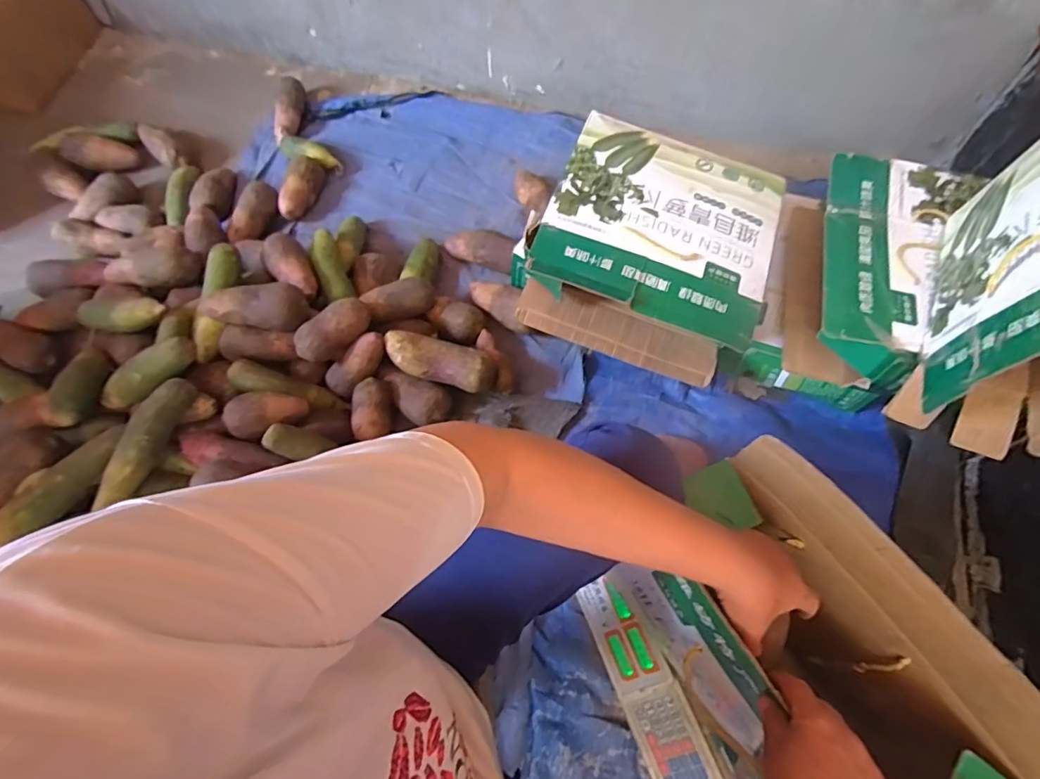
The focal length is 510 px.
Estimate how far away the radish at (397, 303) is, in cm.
94.0
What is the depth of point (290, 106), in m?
1.206
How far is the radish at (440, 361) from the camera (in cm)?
89.1
